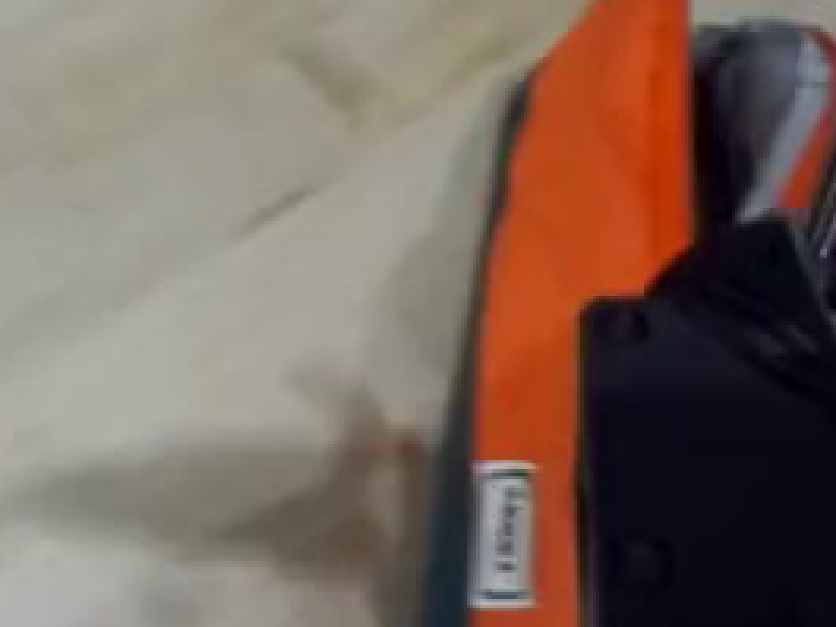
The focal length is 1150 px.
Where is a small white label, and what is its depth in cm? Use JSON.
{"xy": [500, 562], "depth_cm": 30.0}
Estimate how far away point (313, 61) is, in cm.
38.6
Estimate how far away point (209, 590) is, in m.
0.321
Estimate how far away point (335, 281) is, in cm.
36.0
